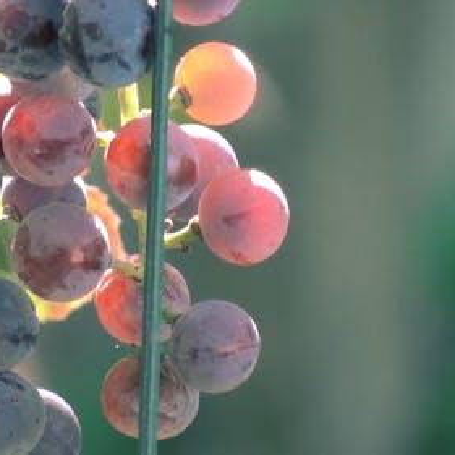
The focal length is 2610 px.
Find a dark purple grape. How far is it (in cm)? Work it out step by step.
Position in the image: (60, 251)
Opposite edges: (46, 206), (73, 298)
Span in the image = √((73 - 46)² + (298 - 206)²) = 96 px
Real span ≈ 1.5 cm
Distance from the camera = focal length · real span / span in the image = 2610 · 1.5 / 96 = 40.8 cm
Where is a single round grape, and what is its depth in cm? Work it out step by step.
Position in the image: (130, 392)
Opposite edges: (102, 387), (196, 410)
Span in the image = √((196 - 102)² + (410 - 387)²) = 97 px
Real span ≈ 1.6 cm
Distance from the camera = focal length · real span / span in the image = 2610 · 1.6 / 97 = 43.1 cm
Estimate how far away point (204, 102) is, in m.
0.44
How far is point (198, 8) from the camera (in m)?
0.41
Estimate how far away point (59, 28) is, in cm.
39.9
